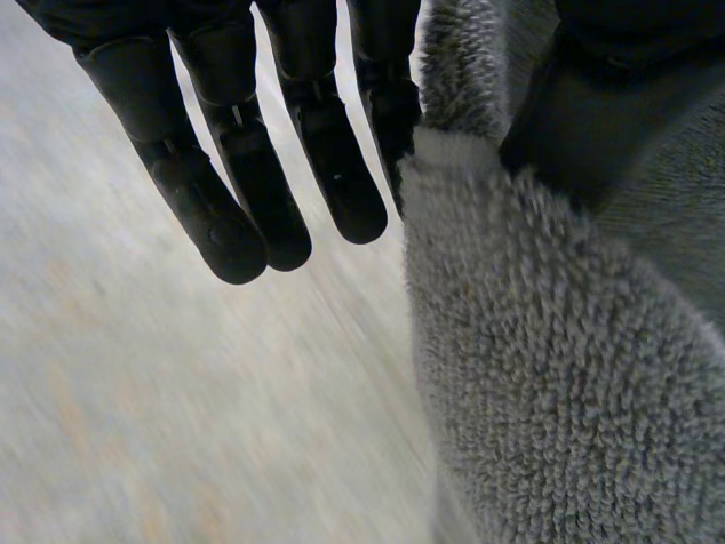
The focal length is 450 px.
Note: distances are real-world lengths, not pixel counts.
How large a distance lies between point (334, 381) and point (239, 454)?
0.141 m

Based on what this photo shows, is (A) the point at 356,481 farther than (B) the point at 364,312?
No

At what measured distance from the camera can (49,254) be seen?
0.607 m

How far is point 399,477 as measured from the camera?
530 millimetres

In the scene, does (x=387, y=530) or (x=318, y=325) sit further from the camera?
(x=318, y=325)

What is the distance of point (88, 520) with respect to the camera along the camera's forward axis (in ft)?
1.553

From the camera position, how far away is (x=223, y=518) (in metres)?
0.488

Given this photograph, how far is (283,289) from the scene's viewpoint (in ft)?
2.047

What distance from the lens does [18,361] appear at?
0.540 meters

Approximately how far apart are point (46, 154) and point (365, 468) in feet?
2.131

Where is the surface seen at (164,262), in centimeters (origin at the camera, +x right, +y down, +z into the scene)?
(-27.5, -1.3, 62.1)

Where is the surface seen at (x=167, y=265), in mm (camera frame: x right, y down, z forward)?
(-269, -9, 619)

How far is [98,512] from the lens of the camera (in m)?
0.477

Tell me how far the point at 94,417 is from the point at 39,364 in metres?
0.100

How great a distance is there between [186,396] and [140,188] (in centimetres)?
32.6

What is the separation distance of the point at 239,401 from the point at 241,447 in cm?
5.4

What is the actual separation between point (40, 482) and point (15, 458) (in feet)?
0.135

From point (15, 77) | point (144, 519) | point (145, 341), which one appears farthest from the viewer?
point (15, 77)

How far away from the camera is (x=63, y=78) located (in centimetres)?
74.7

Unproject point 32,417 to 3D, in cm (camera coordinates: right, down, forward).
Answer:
(-38.0, 16.8, 51.3)

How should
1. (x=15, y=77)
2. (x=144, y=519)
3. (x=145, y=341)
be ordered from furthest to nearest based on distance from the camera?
(x=15, y=77) → (x=145, y=341) → (x=144, y=519)

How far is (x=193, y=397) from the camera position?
0.544m
